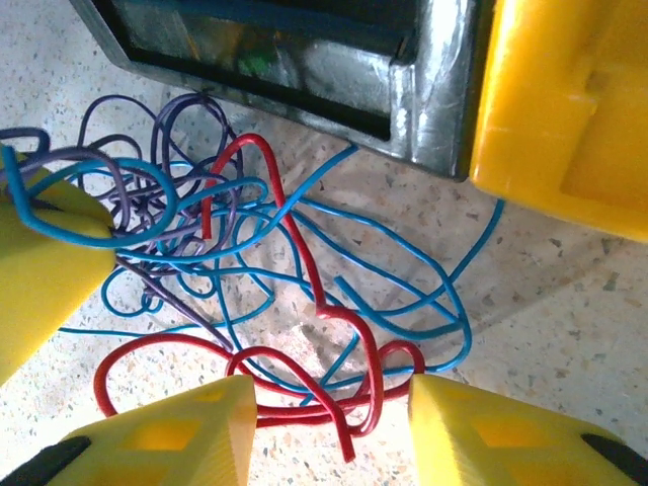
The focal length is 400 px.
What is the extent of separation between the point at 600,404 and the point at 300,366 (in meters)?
0.080

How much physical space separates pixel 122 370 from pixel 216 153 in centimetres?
11.2

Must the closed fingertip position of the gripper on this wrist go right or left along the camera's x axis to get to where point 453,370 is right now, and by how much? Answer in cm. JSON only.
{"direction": "right", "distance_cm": 3.4}

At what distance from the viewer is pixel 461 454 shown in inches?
2.33

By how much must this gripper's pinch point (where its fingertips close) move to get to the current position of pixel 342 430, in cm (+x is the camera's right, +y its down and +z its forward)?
(0.4, 1.8, 2.0)

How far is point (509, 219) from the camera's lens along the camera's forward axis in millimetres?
101

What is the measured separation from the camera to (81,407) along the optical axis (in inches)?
7.89

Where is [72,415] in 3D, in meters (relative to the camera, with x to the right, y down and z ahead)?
(-0.132, 0.088, 0.205)

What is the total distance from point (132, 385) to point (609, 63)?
0.654ft

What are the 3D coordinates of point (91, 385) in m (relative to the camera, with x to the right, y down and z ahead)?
(-0.116, 0.069, 0.195)

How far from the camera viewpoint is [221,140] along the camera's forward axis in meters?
0.145

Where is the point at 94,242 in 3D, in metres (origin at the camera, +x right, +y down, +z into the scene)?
(-0.046, -0.001, 0.078)

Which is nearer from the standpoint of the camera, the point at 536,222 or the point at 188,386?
the point at 536,222

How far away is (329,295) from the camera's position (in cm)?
12.7

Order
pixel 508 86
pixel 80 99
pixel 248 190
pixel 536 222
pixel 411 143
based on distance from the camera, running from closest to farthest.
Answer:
pixel 508 86 → pixel 411 143 → pixel 536 222 → pixel 248 190 → pixel 80 99

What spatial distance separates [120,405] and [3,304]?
0.134m

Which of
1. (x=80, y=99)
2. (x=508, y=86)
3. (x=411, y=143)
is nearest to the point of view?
(x=508, y=86)

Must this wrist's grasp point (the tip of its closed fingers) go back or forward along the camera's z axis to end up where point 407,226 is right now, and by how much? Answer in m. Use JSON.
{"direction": "forward", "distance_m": 0.021}

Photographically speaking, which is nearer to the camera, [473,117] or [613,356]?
[473,117]

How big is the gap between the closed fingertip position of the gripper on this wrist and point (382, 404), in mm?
24

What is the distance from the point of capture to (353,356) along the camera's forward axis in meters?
0.124

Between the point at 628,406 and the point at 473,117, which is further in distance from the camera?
the point at 628,406

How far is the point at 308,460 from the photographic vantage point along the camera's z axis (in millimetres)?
134

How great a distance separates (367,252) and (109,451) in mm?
81

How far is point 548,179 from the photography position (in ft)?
0.207

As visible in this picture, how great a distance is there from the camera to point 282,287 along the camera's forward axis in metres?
0.136

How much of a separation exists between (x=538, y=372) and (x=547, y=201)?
0.175 feet
